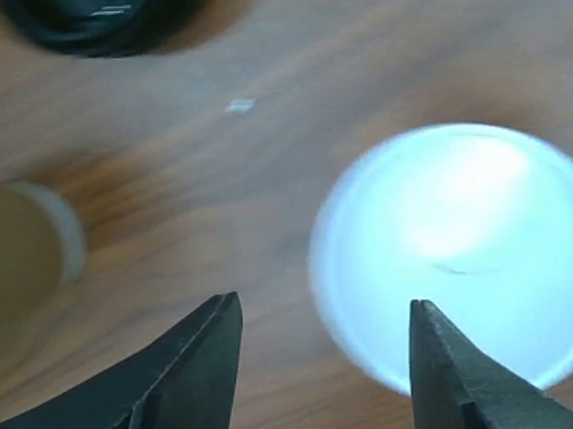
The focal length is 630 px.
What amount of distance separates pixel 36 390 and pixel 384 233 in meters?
0.253

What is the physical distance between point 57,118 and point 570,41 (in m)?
0.237

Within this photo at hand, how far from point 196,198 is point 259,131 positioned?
0.046m

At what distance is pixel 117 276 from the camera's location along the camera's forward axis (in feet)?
1.079

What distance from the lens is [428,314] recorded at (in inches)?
5.04

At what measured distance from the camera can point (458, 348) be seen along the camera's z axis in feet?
0.352

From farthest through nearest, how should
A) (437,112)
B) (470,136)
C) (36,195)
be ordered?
(36,195), (437,112), (470,136)

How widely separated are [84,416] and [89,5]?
8.91 inches

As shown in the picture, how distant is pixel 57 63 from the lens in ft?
1.016

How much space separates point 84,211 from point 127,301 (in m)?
0.050

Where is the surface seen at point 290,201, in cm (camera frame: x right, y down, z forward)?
(0.2, -0.6, 29.3)

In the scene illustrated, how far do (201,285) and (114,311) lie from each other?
0.052 m

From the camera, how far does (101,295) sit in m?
0.334

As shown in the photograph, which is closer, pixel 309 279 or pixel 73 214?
pixel 309 279

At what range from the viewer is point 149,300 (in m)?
0.327

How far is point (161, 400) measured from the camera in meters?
0.090

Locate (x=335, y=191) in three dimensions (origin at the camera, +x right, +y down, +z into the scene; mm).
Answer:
(23, -10, 286)

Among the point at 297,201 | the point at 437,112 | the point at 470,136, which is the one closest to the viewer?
the point at 470,136

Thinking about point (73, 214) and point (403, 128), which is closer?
point (403, 128)

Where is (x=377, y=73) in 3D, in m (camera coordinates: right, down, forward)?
(0.039, -0.060, 0.268)

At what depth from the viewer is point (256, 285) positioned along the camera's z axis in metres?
0.308

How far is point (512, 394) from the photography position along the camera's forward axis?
87mm

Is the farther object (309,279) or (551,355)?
(309,279)
